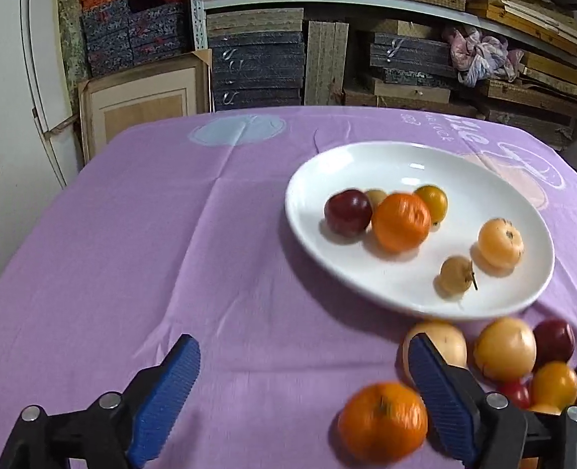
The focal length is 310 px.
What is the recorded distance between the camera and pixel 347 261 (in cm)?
23.9

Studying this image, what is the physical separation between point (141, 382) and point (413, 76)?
54.37 inches

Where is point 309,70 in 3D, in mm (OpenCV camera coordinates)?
(81, -694, 1177)

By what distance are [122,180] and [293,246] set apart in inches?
11.30

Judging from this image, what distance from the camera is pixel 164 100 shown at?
1125 mm

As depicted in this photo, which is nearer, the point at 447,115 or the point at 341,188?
the point at 341,188

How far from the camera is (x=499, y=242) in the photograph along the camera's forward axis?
211 mm

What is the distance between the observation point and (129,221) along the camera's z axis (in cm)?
31.5

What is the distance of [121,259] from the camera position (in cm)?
26.9

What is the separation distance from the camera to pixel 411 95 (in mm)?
1160

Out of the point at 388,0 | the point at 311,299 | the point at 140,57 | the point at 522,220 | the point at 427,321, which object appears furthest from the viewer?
the point at 140,57

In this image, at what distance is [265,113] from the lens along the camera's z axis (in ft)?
1.857

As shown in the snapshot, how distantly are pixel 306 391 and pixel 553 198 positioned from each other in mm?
449

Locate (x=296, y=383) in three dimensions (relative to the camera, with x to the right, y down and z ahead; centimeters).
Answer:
(0.4, 9.2, 17.6)

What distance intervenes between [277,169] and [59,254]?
28.3cm

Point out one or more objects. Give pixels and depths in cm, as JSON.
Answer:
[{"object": "dark red plum", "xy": [348, 212], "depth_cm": 24.1}, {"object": "small brown fruit", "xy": [456, 275], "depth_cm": 20.1}, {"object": "tangerine", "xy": [400, 222], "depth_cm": 22.9}, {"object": "white plate", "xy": [404, 164], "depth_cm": 34.9}]

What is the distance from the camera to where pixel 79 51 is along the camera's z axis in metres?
1.048

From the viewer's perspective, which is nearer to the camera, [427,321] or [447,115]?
[427,321]
